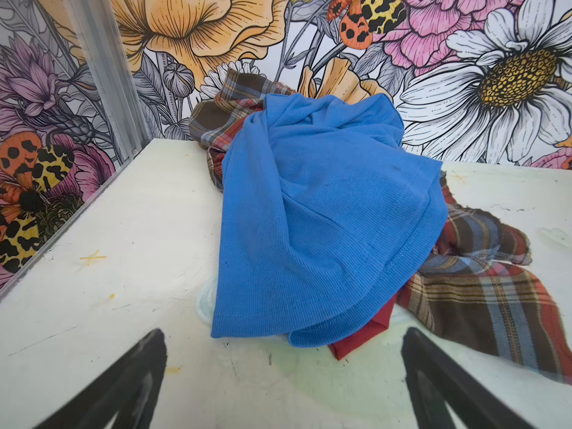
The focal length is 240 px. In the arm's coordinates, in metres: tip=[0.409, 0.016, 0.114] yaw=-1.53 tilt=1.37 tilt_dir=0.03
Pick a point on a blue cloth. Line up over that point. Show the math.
Blue cloth: pixel (335, 207)
Where the gripper would land: (274, 421)
Offset right in the picture ≈ 0.042 m
Offset up in the picture ≈ 0.106 m
Picture right, in the arm's axes = (cos(yaw), sin(yaw)) = (cos(-1.53), sin(-1.53)) = (0.041, -0.999)
Picture up, in the arm's axes = (-sin(yaw), cos(yaw)) = (0.999, 0.041)
Move = offset right × picture right + offset up × picture up = 0.042 × (0.041, -0.999) + 0.106 × (0.999, 0.041) = (0.108, -0.038) m
Target = tip + move = (0.409, 0.016) + (0.108, -0.038) = (0.517, -0.022) m
Distance to move = √(0.108² + (-0.038)²) = 0.114 m
Lined up before moving (within 0.02 m)? 0.114 ≥ 0.02, so no
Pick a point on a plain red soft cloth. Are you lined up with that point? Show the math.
Plain red soft cloth: pixel (376, 326)
Where the gripper would land: (274, 421)
Offset right in the picture ≈ 0.082 m
Offset up in the picture ≈ 0.056 m
Picture right, in the arm's axes = (cos(yaw), sin(yaw)) = (cos(-1.53), sin(-1.53)) = (0.041, -0.999)
Picture up, in the arm's axes = (-sin(yaw), cos(yaw)) = (0.999, 0.041)
Move = offset right × picture right + offset up × picture up = 0.082 × (0.041, -0.999) + 0.056 × (0.999, 0.041) = (0.059, -0.080) m
Target = tip + move = (0.409, 0.016) + (0.059, -0.080) = (0.468, -0.064) m
Distance to move = √(0.059² + (-0.080)²) = 0.099 m
Lined up (within 0.02 m)? 0.099 ≥ 0.02, so no
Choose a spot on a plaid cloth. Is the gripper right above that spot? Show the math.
Plaid cloth: pixel (483, 302)
Where the gripper would land: (274, 421)
Offset right in the picture ≈ 0.163 m
Offset up in the picture ≈ 0.062 m
Picture right, in the arm's axes = (cos(yaw), sin(yaw)) = (cos(-1.53), sin(-1.53)) = (0.041, -0.999)
Picture up, in the arm's axes = (-sin(yaw), cos(yaw)) = (0.999, 0.041)
Move = offset right × picture right + offset up × picture up = 0.163 × (0.041, -0.999) + 0.062 × (0.999, 0.041) = (0.069, -0.160) m
Target = tip + move = (0.409, 0.016) + (0.069, -0.160) = (0.478, -0.144) m
Distance to move = √(0.069² + (-0.160)²) = 0.174 m
Lined up (within 0.02 m)? 0.174 ≥ 0.02, so no
